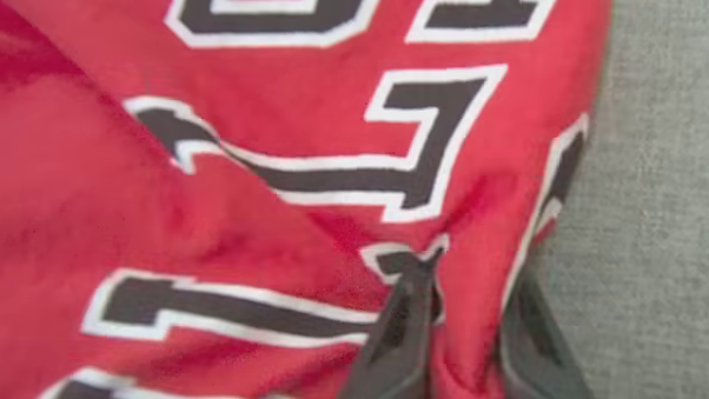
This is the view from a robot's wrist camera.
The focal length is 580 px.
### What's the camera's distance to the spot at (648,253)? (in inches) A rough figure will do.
Roughly 3 inches.

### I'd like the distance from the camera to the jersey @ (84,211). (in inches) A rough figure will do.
Roughly 4 inches.

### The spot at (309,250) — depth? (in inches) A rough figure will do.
Roughly 4 inches.

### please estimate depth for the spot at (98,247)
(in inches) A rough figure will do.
Roughly 4 inches.

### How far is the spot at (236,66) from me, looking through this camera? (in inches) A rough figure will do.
Roughly 4 inches.

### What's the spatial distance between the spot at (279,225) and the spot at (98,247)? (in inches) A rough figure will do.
Roughly 1 inch.

